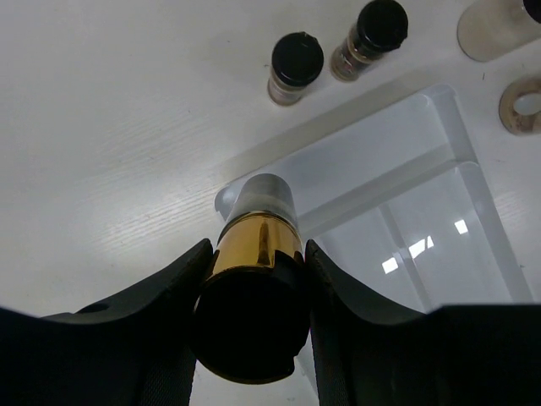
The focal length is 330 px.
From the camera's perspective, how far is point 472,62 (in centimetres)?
36.7

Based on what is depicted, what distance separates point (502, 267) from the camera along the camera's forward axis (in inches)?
15.33

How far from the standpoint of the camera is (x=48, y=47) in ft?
1.119

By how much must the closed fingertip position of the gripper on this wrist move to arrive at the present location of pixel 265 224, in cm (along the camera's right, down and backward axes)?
(0.4, -0.9, 0.7)

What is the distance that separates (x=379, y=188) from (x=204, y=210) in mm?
198

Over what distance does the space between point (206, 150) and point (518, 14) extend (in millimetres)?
314

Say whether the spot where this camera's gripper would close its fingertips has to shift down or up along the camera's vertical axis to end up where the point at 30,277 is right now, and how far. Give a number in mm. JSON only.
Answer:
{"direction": "down", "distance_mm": 63}

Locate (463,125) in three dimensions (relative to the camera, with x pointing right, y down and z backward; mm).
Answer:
(209, -87, -356)

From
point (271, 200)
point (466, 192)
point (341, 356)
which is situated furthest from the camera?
point (466, 192)

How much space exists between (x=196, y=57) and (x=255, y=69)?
6.4 cm

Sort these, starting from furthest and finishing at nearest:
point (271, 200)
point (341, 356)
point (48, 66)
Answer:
1. point (48, 66)
2. point (271, 200)
3. point (341, 356)

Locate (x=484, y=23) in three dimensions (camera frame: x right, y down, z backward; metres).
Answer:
(0.210, -0.179, -0.322)

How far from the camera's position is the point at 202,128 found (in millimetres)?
359

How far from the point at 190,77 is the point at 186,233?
0.556ft

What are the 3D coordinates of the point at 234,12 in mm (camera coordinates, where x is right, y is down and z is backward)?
(-38, -204, -348)

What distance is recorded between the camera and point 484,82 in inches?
14.59

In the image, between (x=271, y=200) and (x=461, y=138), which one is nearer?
(x=271, y=200)

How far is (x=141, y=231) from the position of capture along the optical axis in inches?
14.49

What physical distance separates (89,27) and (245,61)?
0.165 metres

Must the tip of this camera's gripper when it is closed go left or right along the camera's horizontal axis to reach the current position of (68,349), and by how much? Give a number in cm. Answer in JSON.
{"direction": "left", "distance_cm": 2.4}

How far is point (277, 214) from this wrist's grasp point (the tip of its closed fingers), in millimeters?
19

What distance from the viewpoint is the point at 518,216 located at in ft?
1.282

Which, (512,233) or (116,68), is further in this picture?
(512,233)

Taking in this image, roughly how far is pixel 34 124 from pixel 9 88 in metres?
0.043

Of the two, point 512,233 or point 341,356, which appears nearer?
point 341,356

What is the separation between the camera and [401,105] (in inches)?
14.43

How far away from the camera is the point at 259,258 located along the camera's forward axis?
110mm
